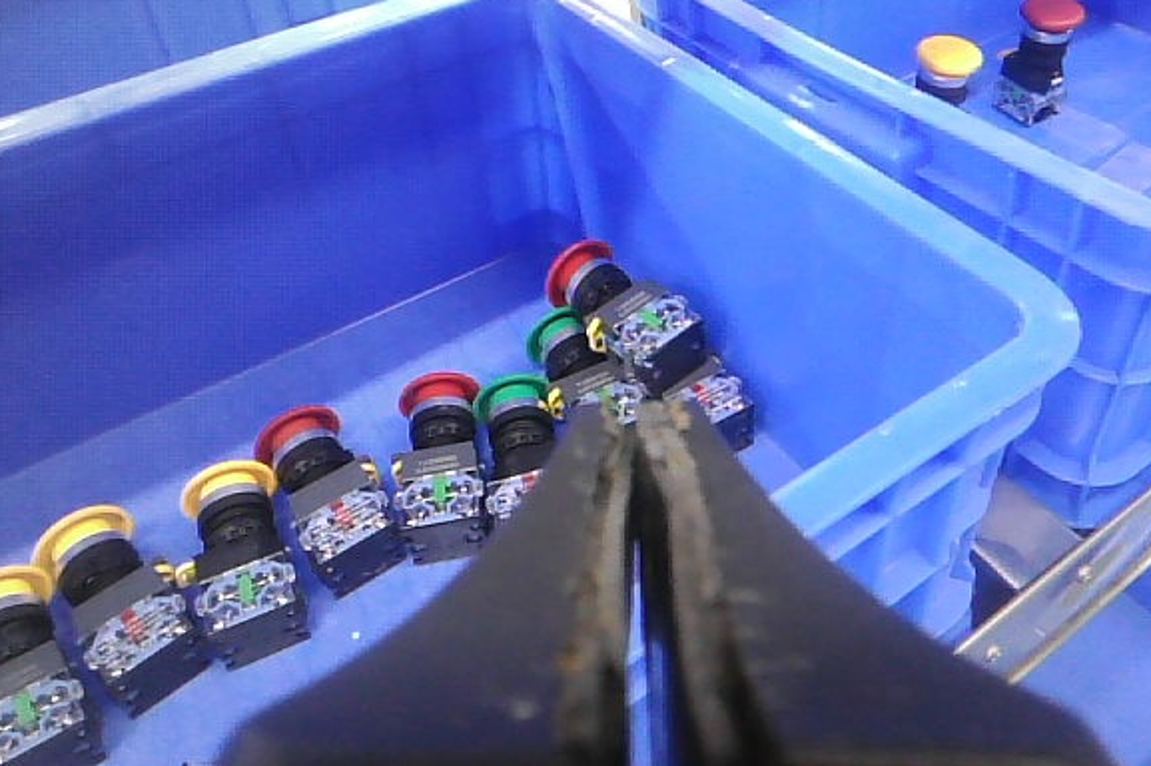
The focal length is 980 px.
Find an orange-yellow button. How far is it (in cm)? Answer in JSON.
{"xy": [952, 58], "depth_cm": 56.9}
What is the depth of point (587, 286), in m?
0.451
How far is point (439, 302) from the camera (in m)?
0.532
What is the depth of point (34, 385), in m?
0.432
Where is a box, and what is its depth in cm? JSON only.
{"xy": [326, 218], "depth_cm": 47.6}
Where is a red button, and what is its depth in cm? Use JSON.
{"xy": [1050, 10], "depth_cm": 61.2}
